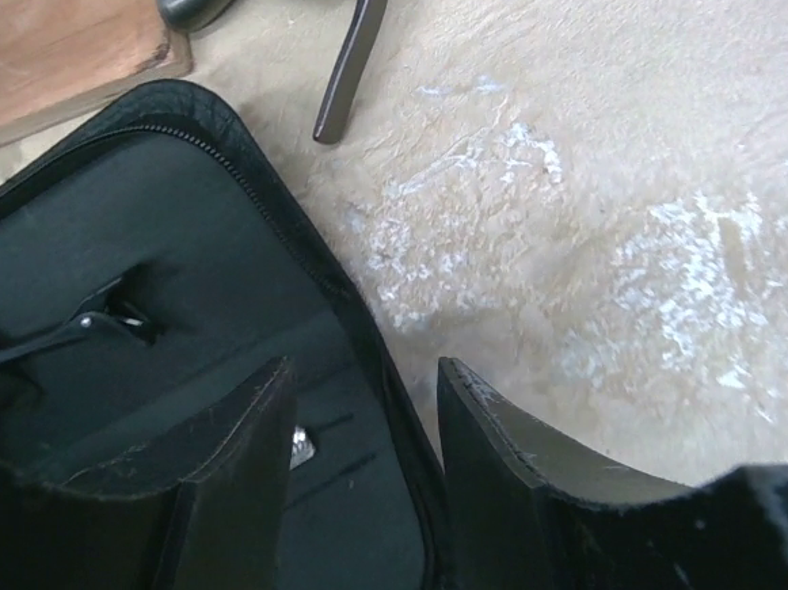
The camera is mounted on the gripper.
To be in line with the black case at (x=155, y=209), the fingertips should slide 0.067 m left.
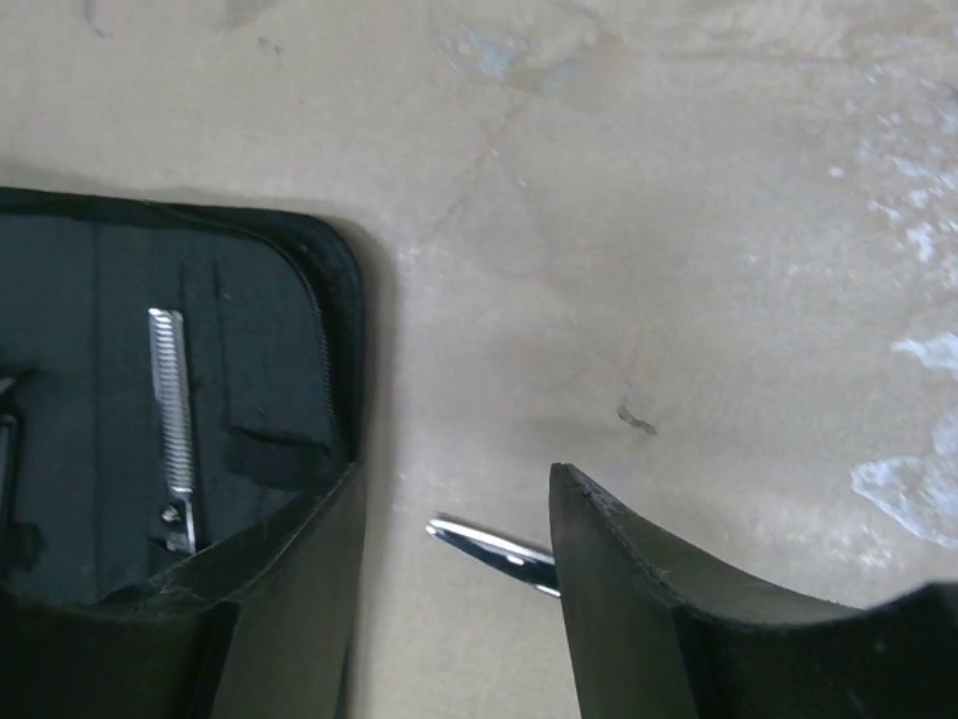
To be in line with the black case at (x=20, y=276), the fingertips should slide 0.156 m left.
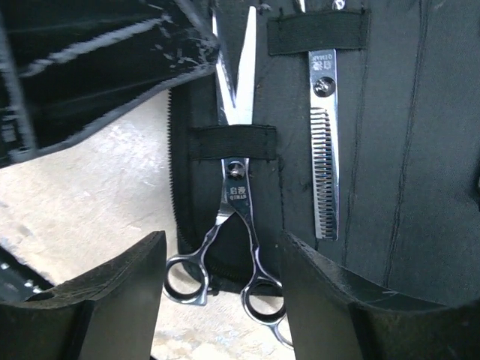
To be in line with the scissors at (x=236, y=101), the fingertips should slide 0.007 m right.
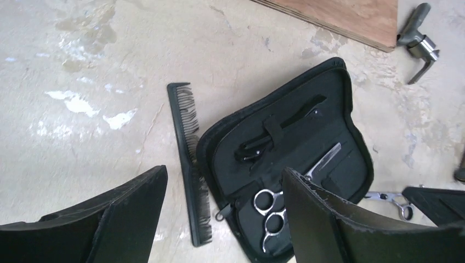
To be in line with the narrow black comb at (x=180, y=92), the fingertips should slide 0.050 m left.
